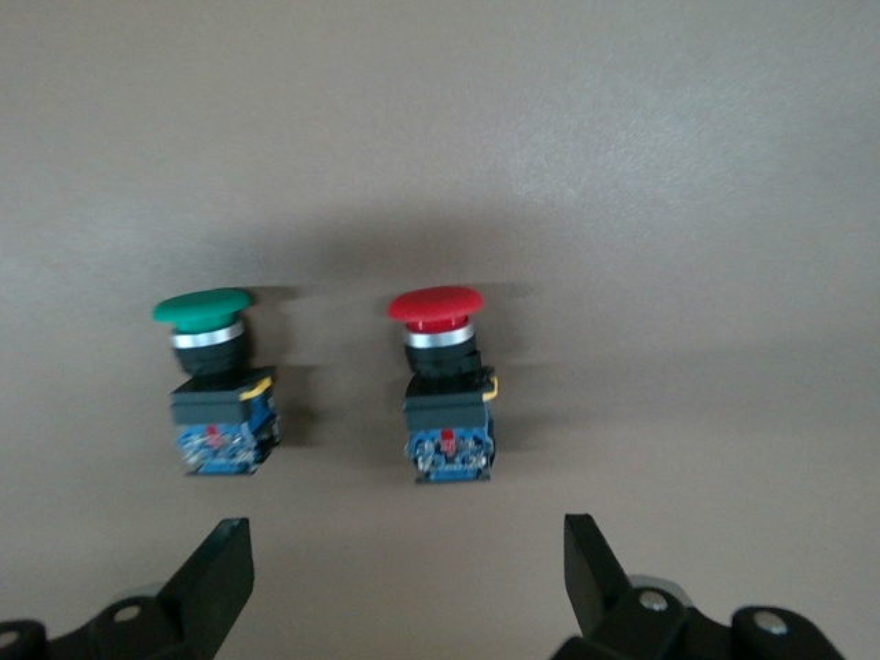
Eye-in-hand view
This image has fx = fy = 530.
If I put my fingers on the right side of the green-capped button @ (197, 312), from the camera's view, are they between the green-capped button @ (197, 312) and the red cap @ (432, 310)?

yes

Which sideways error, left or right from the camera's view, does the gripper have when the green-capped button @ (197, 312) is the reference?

right

